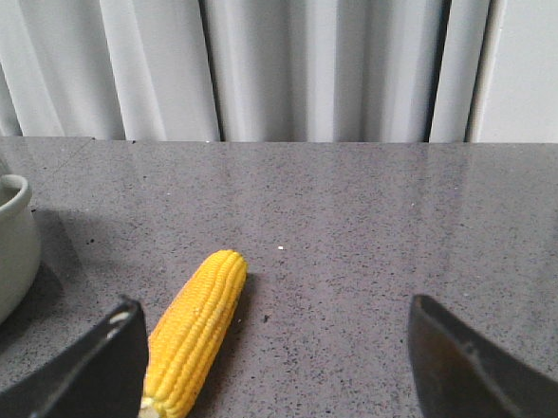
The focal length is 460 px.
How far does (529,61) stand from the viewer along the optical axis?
586 millimetres

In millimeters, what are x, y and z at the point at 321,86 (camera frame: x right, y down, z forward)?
(60, -173, 654)

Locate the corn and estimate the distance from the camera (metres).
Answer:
[195,335], 0.329 metres

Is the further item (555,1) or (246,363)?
(555,1)

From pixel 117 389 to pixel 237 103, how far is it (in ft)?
2.023

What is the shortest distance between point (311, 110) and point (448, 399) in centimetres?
62.9

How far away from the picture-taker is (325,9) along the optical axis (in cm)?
59.5

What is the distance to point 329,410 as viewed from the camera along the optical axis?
1.064 feet

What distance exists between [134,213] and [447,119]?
17.33 inches

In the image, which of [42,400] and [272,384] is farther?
[272,384]

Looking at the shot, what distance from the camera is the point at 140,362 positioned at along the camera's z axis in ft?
0.331

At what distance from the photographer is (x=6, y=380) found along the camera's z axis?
1.174ft

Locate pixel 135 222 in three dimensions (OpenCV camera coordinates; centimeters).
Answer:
(-16.4, 1.5, 52.9)

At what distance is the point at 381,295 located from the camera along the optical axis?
41.4cm

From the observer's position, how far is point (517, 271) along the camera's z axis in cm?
42.9

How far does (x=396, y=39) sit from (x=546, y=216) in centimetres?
29.0

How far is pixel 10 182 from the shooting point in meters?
0.381

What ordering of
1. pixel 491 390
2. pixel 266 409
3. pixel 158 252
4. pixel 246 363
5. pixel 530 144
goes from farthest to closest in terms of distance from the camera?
pixel 530 144, pixel 158 252, pixel 246 363, pixel 266 409, pixel 491 390
